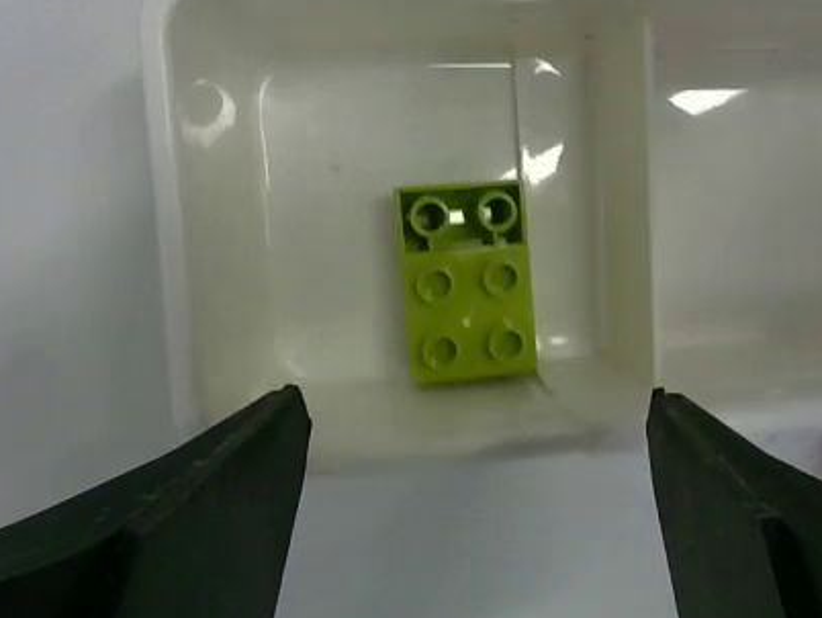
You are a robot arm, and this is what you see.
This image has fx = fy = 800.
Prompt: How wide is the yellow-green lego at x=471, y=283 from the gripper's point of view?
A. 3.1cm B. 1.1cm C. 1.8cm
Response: A

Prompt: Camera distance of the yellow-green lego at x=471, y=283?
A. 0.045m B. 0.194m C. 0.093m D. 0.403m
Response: B

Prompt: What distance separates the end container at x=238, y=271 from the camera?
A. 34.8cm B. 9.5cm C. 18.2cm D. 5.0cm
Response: C

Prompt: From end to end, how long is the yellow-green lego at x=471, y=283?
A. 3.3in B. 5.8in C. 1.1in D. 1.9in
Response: D

